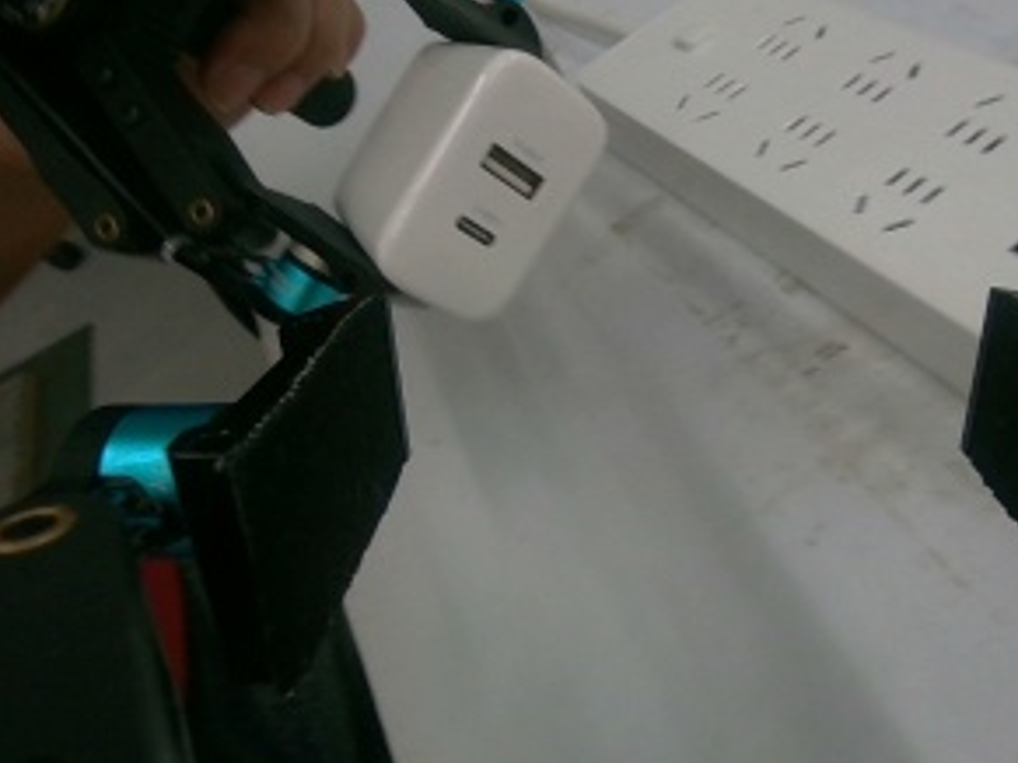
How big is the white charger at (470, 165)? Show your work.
Physical size ~ 5.0 cm
Edge pixels: (398, 284), (535, 60)
Size in pixels = sqrt((535 - 398)**2 + (284 - 60)**2) = 263 px
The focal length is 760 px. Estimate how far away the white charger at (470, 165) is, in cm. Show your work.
Depth = focal length * physical size / size in pixels = 760 * 5.0 / 263 = 14.4 cm
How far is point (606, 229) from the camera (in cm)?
28.7
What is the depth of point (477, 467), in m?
0.242
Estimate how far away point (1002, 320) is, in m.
0.102
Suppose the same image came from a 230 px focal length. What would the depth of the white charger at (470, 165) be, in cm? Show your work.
Depth = focal length * physical size / size in pixels = 230 * 5.0 / 263 = 4.4 cm
